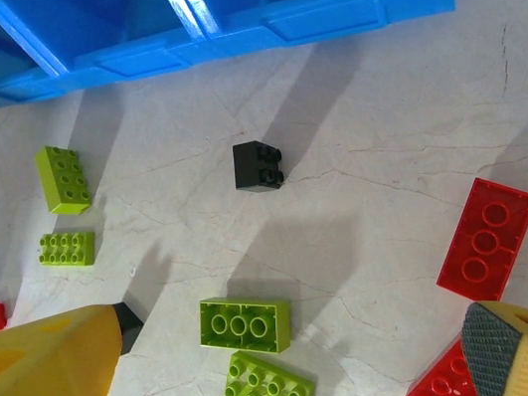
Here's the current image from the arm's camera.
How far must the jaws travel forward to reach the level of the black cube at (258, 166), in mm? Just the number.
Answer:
174
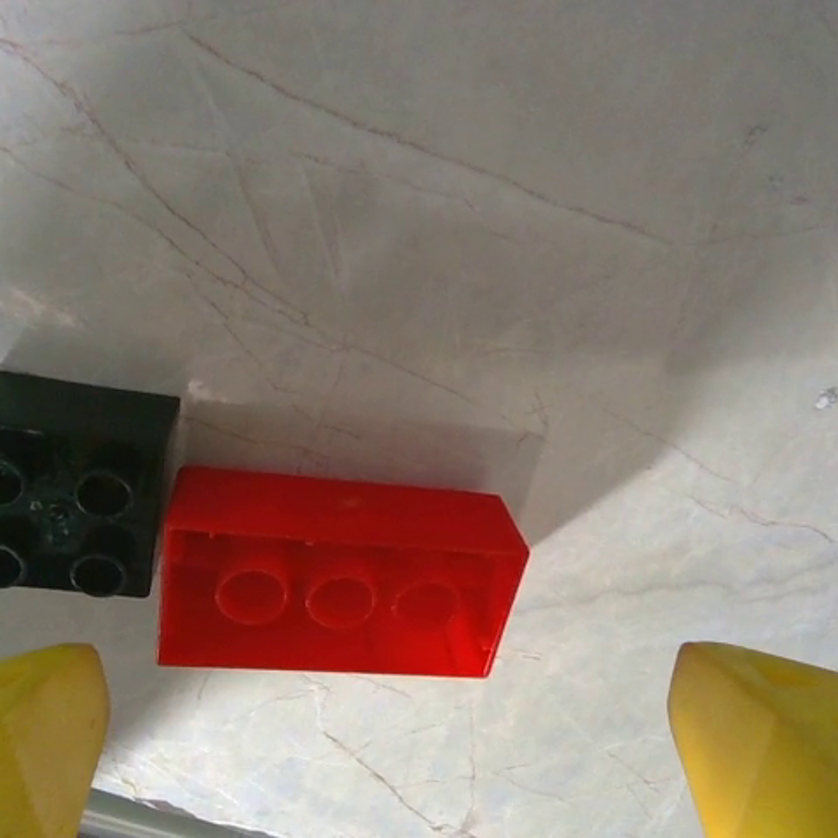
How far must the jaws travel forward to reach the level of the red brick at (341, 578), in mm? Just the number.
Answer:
30
